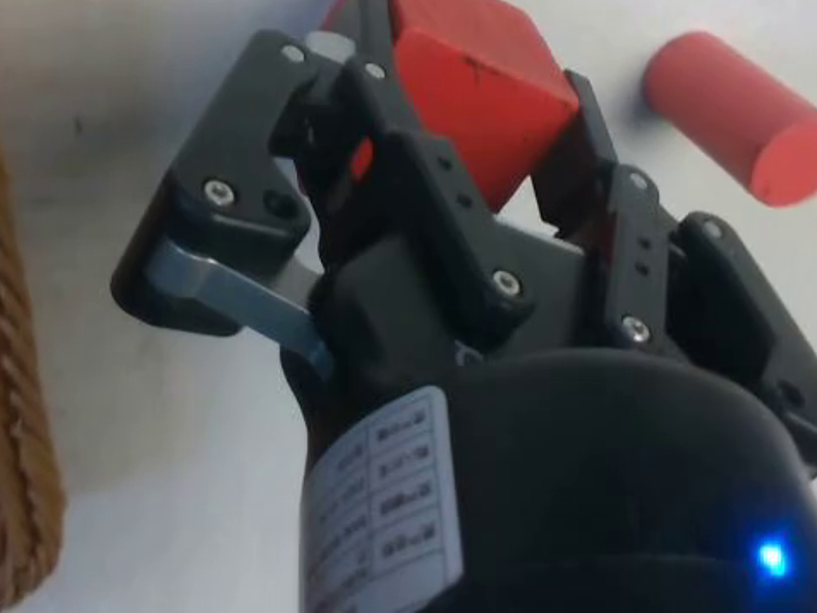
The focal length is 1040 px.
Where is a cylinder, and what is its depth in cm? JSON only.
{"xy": [740, 117], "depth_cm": 29.3}
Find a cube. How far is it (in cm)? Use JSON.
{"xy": [469, 72], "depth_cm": 22.6}
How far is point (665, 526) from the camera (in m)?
0.105
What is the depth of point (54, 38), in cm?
27.9
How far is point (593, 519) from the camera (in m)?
0.105
